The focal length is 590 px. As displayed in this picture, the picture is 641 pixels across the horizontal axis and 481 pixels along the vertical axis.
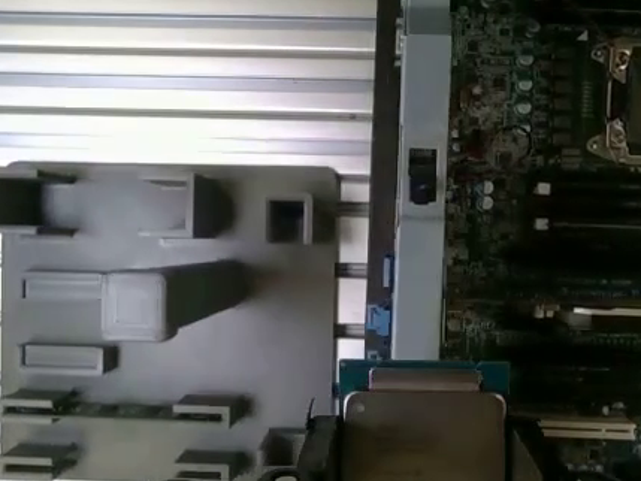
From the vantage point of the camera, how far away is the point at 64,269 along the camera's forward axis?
397mm

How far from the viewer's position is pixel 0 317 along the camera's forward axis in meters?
0.40

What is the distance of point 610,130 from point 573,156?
2.7 centimetres

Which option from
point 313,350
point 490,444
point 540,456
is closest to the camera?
point 540,456

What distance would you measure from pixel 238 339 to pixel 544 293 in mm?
195

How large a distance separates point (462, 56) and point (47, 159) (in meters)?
0.28

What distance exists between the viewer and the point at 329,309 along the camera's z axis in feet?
1.25

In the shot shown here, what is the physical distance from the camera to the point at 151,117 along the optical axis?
39.9 cm

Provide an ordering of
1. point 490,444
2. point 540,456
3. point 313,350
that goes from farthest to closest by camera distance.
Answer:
point 313,350
point 490,444
point 540,456

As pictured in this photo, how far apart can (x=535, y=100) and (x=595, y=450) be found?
0.708 feet

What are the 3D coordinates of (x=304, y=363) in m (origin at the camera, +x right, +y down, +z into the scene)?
(-0.010, 0.080, 0.382)

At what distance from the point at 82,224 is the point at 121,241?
28 mm

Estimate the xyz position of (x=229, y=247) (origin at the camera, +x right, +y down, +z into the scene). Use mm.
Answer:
(-58, 5, 387)

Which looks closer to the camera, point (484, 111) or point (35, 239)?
point (484, 111)

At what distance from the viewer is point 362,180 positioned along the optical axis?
383mm

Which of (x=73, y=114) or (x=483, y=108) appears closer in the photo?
(x=483, y=108)

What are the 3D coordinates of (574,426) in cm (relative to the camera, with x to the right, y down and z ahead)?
(14.9, 11.0, 33.1)

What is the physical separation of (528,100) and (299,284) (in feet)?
0.59

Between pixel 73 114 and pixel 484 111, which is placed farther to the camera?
pixel 73 114

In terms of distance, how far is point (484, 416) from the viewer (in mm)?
151

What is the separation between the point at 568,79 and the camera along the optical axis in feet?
1.13

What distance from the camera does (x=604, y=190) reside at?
34.1cm

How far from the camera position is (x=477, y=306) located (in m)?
0.35
